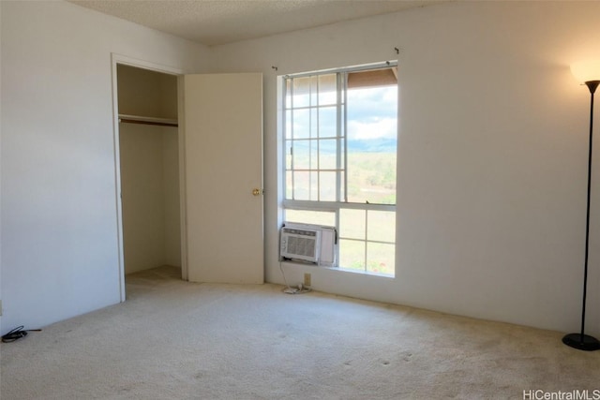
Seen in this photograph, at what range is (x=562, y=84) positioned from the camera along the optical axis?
2900 mm

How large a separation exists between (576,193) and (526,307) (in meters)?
0.90

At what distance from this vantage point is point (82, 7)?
11.0ft

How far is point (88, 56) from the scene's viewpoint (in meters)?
3.42

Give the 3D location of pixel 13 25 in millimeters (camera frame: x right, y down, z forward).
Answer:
(-2000, -1218, 2945)

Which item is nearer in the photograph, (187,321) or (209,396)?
(209,396)

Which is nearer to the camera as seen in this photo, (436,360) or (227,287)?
(436,360)

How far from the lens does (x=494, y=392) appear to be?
2.25m

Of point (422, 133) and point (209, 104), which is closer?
point (422, 133)

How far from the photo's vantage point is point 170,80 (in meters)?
5.01

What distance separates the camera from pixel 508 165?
3.11 meters

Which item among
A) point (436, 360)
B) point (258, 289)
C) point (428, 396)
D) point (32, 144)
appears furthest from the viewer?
point (258, 289)

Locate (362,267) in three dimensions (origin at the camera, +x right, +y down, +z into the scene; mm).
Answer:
(580, 628, 3924)

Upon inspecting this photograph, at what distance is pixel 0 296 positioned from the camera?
9.73ft

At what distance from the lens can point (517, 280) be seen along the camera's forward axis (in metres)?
3.13

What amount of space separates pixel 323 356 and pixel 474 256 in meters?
1.46

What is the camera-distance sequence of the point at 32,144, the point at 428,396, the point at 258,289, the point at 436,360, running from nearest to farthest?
the point at 428,396, the point at 436,360, the point at 32,144, the point at 258,289

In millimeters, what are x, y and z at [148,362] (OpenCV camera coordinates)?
(-942, 1009, 2623)

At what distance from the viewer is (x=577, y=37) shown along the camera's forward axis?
2838mm

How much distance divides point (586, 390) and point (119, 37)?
4.17 m

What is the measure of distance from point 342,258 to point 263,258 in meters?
0.83

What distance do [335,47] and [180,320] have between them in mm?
2669

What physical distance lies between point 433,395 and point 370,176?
2.03m
